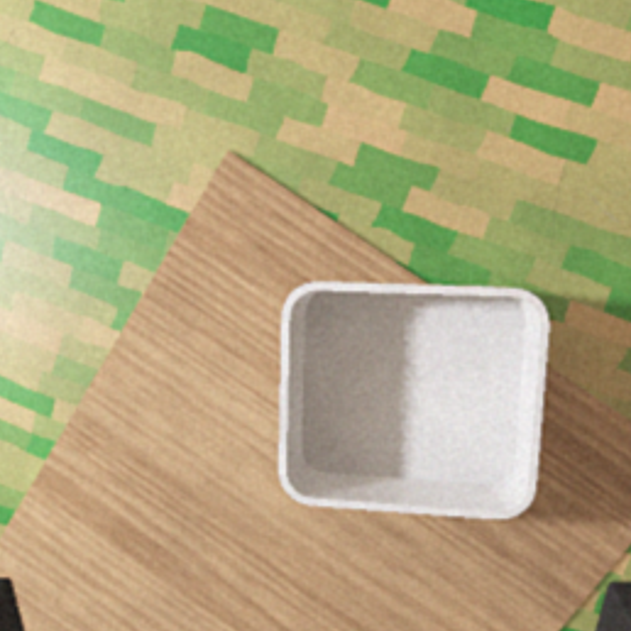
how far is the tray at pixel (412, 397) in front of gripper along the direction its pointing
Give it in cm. roughly 21.1 centimetres
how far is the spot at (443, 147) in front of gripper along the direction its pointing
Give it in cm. roughly 25.3 centimetres
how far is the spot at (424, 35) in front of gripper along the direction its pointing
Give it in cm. roughly 27.1 centimetres
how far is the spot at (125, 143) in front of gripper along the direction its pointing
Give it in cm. roughly 27.7 centimetres
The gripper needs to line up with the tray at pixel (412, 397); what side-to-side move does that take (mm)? 47 millimetres right
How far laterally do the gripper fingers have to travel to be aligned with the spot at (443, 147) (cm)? 6.1 centimetres right
